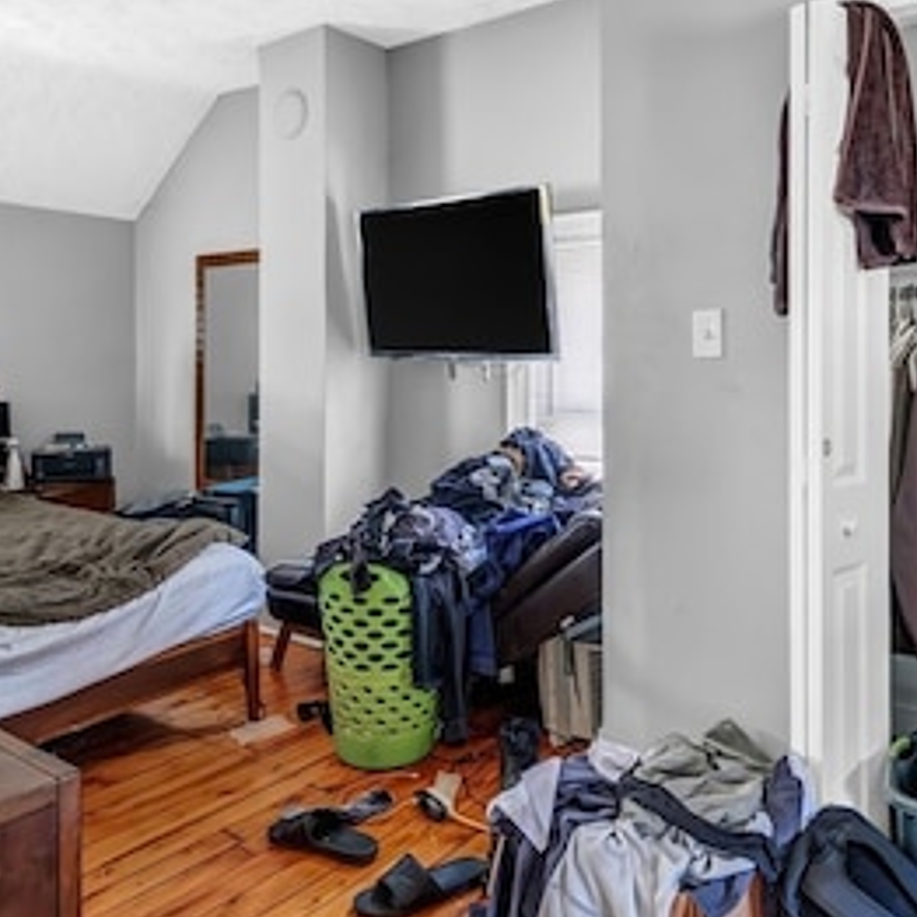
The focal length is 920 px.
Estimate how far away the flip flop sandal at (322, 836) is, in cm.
236.3
